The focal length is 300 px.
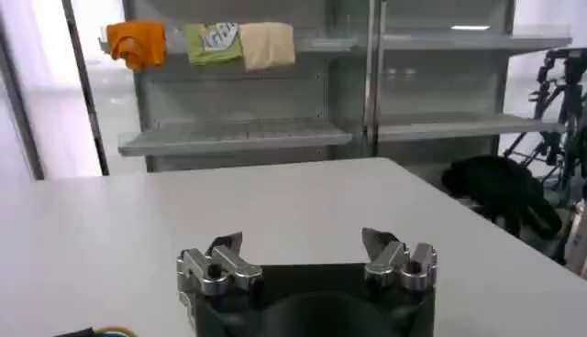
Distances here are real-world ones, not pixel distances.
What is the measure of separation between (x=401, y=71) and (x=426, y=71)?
0.462 feet

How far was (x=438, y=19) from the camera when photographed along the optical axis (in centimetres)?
152.1

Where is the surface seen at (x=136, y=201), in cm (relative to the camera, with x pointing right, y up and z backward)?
(-26.9, -4.5, -50.6)

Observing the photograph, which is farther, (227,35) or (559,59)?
(559,59)

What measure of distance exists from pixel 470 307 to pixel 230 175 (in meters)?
0.469

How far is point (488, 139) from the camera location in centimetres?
176.3

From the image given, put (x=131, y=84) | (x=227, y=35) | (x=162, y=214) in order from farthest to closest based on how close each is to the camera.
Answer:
1. (x=131, y=84)
2. (x=227, y=35)
3. (x=162, y=214)

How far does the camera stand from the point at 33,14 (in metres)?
1.472

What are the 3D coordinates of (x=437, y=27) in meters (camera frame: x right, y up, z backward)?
(0.722, 0.749, -1.542)

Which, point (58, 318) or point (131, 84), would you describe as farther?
point (131, 84)

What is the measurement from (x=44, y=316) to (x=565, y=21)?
246.0 cm

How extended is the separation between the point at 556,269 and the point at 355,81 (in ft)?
3.299

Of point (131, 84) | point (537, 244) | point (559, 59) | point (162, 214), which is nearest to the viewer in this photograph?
point (162, 214)

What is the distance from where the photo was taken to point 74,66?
5.106ft

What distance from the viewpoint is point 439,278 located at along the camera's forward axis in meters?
0.308

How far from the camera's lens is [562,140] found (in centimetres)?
159.9

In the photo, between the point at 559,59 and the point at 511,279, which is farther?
the point at 559,59

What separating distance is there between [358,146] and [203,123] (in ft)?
2.520

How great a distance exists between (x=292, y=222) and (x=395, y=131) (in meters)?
1.008

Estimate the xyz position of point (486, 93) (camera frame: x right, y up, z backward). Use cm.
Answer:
(105.2, 44.6, -167.0)

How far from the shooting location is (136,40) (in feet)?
3.344

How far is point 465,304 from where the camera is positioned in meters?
0.274

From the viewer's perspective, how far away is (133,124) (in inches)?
57.91
